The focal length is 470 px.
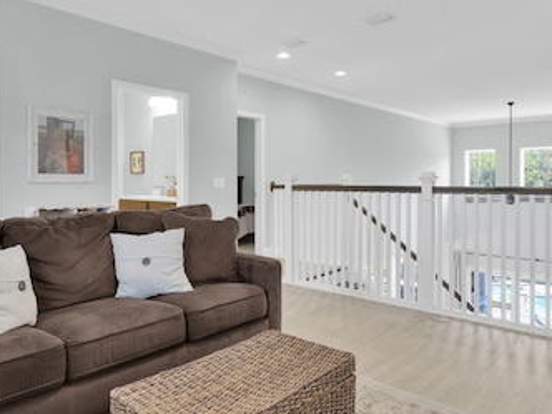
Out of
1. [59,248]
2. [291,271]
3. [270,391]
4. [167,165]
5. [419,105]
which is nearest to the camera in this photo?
[270,391]

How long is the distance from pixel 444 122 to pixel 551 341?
932 cm

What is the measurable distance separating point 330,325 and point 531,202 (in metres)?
1.76

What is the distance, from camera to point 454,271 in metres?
4.61

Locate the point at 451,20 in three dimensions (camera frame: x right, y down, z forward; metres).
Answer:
(1.69, -1.80, 4.41)

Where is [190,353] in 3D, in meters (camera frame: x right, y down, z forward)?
(-0.43, 0.73, 2.41)

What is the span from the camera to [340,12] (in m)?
4.26

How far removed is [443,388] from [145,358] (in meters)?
1.58

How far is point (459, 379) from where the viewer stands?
2.68 meters

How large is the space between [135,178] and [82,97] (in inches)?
111

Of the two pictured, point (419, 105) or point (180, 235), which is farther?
point (419, 105)

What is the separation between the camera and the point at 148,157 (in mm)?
7114

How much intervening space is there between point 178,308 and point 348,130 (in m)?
6.53

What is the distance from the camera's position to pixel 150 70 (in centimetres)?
482

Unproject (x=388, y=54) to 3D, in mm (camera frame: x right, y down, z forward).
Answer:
(1374, -1874, 5610)

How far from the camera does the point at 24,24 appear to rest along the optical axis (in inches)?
153

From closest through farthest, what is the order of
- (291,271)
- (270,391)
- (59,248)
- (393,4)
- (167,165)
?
(270,391) < (59,248) < (393,4) < (291,271) < (167,165)

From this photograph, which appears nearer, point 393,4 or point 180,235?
point 180,235

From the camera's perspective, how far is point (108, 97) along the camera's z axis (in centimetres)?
448

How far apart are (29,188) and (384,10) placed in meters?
3.49

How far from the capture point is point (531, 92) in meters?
7.91

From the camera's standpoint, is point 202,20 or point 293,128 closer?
point 202,20

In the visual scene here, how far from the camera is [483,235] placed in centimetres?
699
